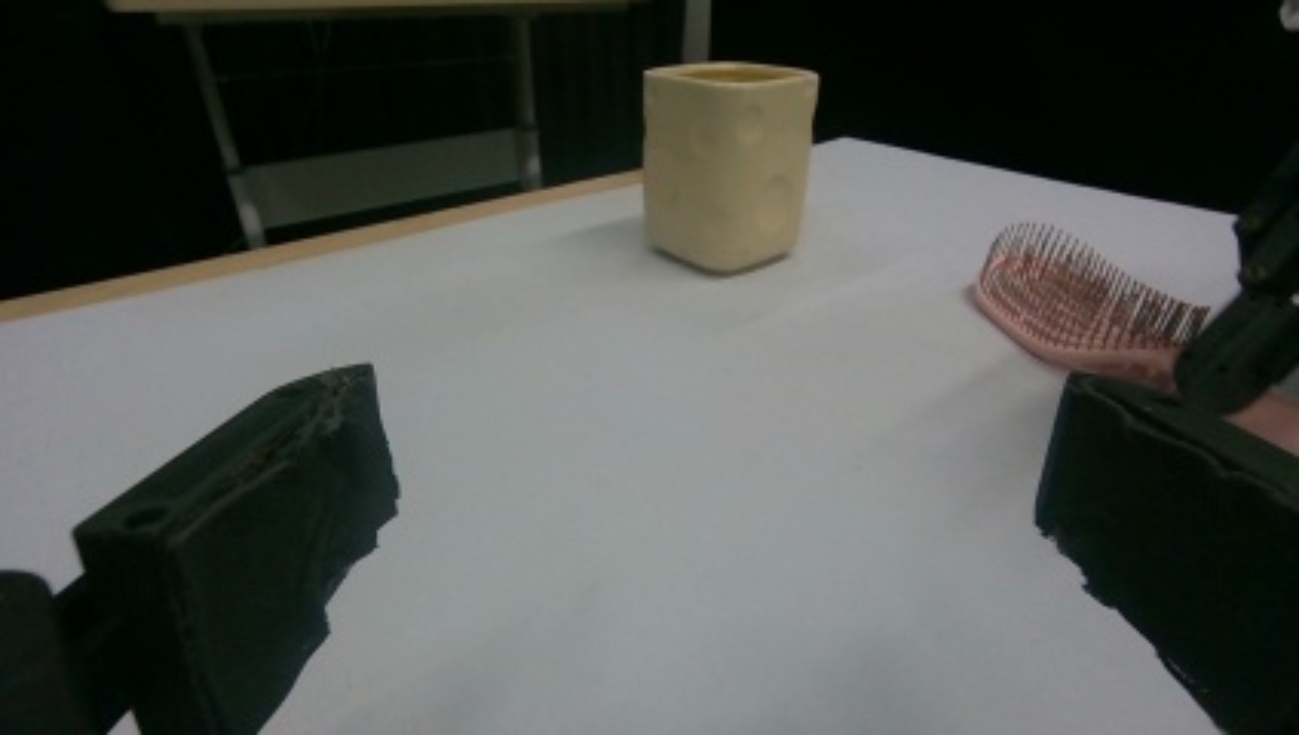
[request] Scanning this photo from bottom to top, which do you reach first, the cup or the pink hairbrush?
[A] the cup [B] the pink hairbrush
[reply] B
[request] Pick the item nearer the photo's left edge: the cup or the pink hairbrush?
[A] the pink hairbrush [B] the cup
[reply] B
[request] In the camera view, does sliding the pink hairbrush toward the cup mean moving it left or right?
[A] left [B] right
[reply] A
[request] Which of the cup or the pink hairbrush leaves more empty space between itself and the top of the image?
[A] the cup [B] the pink hairbrush
[reply] B
